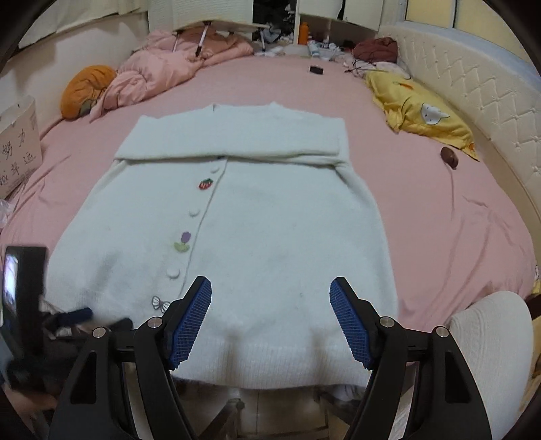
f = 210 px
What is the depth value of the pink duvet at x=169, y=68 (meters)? 0.576 meters
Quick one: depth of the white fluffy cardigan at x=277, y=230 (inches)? 9.9 inches
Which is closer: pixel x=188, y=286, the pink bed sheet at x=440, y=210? pixel x=188, y=286
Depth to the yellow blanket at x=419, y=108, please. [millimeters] 427 millimeters
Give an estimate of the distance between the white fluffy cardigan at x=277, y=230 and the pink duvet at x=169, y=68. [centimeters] 82.0 centimeters
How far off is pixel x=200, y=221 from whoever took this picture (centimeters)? 25.2 centimeters
